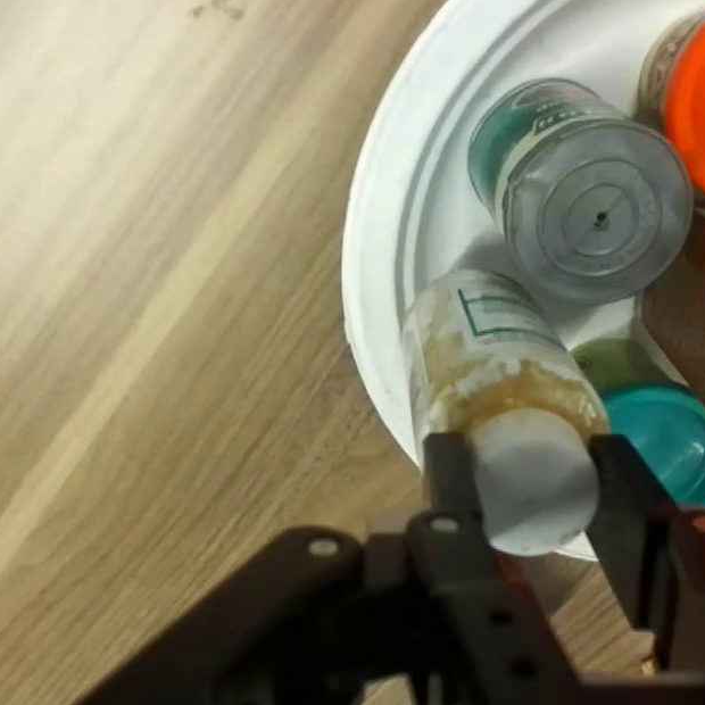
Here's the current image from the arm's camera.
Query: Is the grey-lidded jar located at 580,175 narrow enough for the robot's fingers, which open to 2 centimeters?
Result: No.
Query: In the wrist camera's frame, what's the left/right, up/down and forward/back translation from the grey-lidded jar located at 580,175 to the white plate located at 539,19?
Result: Left: 0.2 centimeters / up: 5.1 centimeters / forward: 3.6 centimeters.
